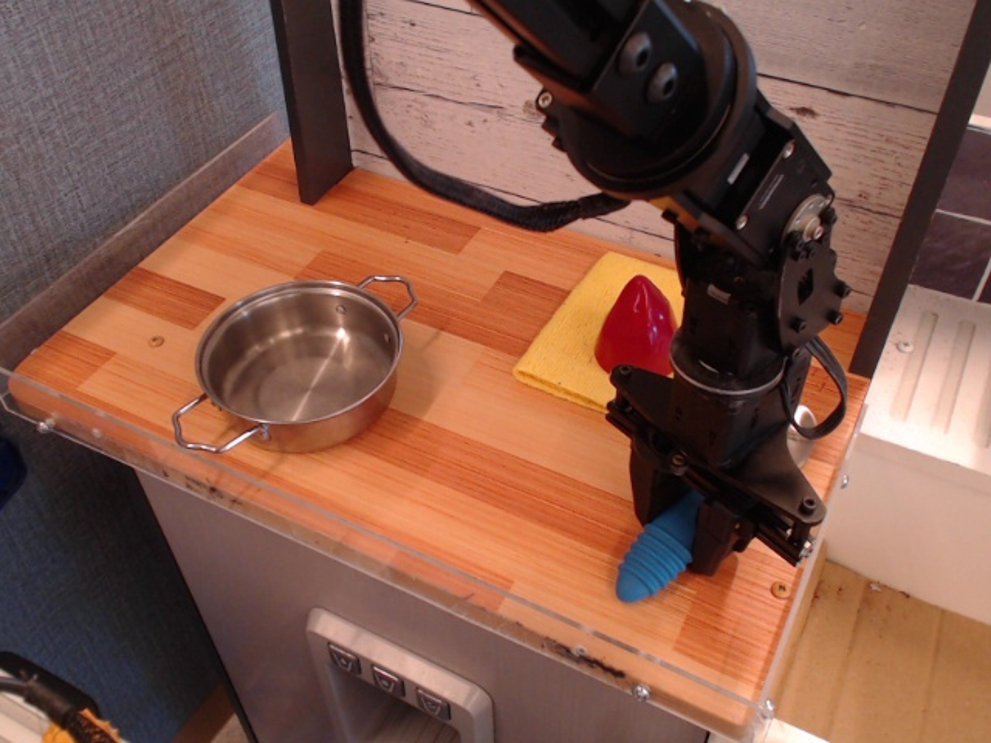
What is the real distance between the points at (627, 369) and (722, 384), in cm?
7.6
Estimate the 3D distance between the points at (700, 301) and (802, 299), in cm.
3.3
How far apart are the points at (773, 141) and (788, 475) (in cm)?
14.1
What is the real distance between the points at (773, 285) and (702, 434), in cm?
6.9
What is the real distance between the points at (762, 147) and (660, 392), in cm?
14.7
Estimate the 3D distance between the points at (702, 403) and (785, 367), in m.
0.03
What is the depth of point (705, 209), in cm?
25.5
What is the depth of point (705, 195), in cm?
24.8
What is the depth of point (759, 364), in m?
0.32
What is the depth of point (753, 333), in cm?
30.8
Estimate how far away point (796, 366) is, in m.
0.34
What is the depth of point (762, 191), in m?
0.26
